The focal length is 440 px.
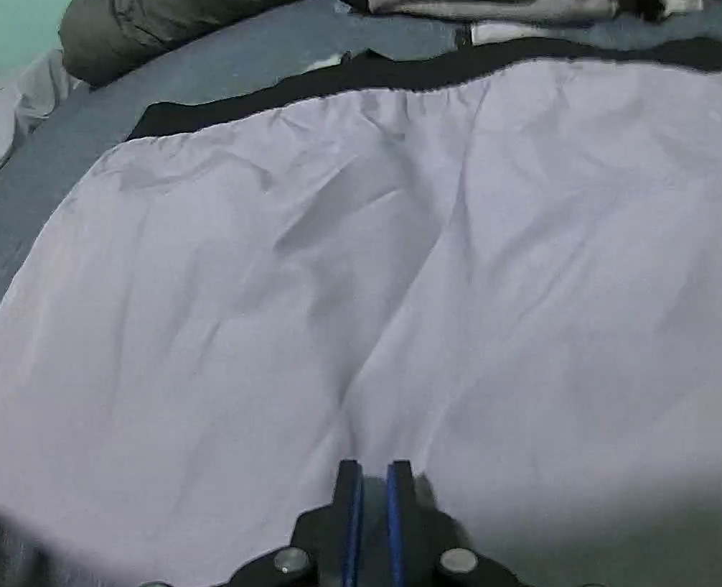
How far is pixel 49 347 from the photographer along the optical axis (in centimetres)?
18.8

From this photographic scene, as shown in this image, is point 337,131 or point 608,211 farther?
point 337,131

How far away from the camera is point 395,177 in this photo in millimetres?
191

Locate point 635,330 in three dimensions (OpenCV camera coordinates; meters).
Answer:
(0.079, 0.008, 0.111)

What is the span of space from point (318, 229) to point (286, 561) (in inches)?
5.19

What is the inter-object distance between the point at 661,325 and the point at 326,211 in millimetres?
134

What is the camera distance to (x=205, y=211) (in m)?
0.204

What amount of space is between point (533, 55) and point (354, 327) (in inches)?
8.50

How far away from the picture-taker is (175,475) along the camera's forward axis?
5.23 inches

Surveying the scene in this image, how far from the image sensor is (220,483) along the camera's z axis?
0.419 feet

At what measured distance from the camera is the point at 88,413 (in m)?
0.159

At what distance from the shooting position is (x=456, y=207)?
170mm

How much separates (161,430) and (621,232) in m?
0.179

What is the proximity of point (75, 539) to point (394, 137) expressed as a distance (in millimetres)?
234

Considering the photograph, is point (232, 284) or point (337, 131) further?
point (337, 131)

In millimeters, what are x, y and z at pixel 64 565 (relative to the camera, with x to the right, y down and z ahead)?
(-129, 107, 130)

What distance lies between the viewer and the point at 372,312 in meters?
0.150

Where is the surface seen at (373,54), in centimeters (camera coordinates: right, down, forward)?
(0.8, -18.3, 30.3)

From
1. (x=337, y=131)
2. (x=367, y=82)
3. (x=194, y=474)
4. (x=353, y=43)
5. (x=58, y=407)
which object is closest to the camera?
(x=194, y=474)

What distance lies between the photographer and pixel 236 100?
0.290m

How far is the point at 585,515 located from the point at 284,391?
9.7cm

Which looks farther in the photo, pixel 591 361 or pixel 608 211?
pixel 608 211

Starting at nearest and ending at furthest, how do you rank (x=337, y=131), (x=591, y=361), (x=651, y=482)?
(x=651, y=482)
(x=591, y=361)
(x=337, y=131)
